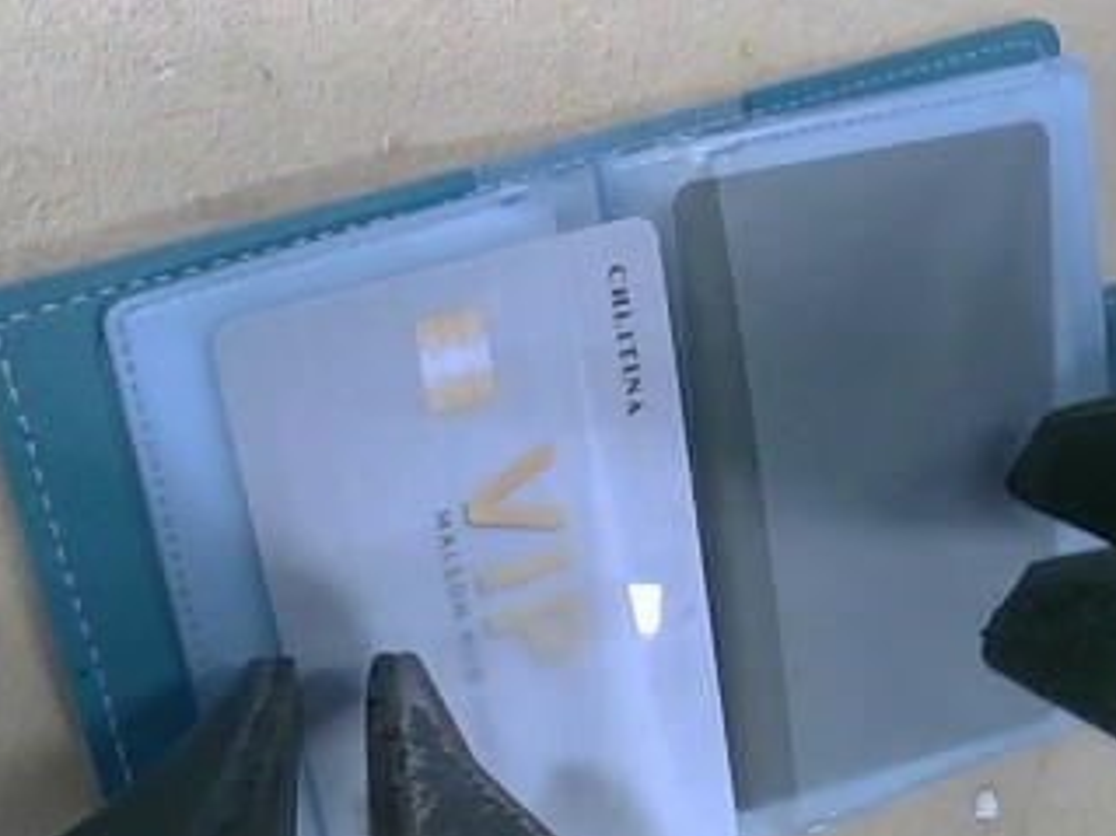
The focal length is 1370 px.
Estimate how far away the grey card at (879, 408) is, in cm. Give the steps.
Actual size ≈ 8.4 cm
Edge pixels: (856, 156), (912, 759)
Apparent size = √((912 - 856)² + (759 - 156)²) = 606 px
Depth = focal length × actual size / apparent size = 1370 × 8.4 / 606 = 19.0 cm
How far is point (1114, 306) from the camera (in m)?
0.203
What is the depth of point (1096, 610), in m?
0.134
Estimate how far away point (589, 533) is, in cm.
16.2
